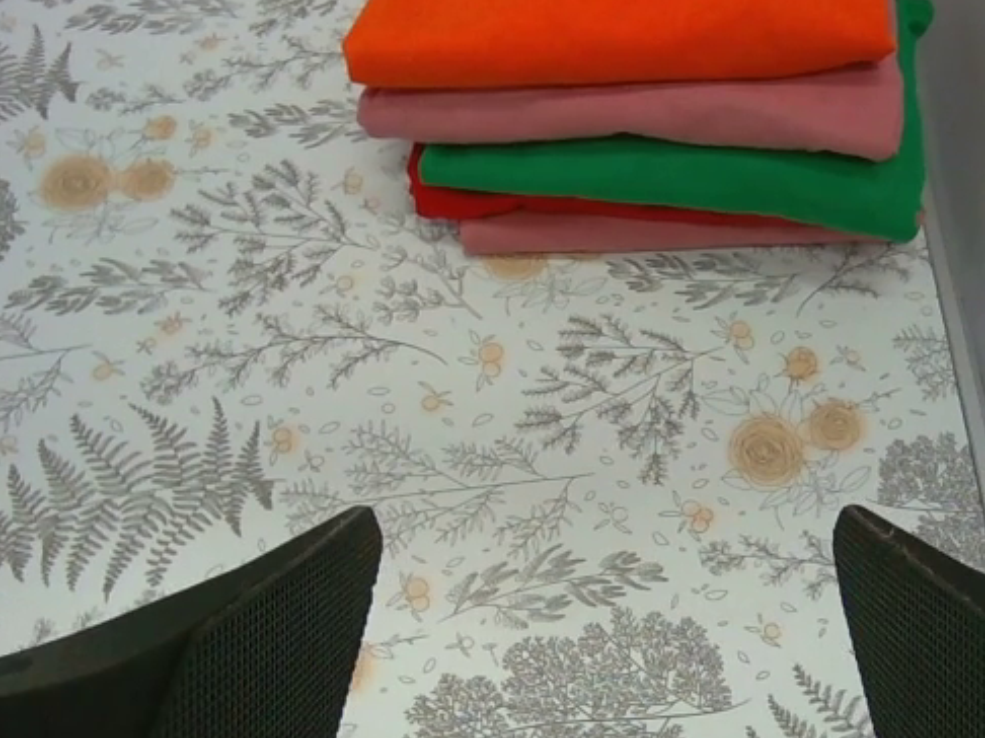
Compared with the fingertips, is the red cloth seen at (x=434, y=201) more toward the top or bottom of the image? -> top
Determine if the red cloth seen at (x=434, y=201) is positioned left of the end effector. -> yes
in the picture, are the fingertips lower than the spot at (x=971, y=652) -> no
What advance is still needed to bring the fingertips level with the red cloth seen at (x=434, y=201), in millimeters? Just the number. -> 283
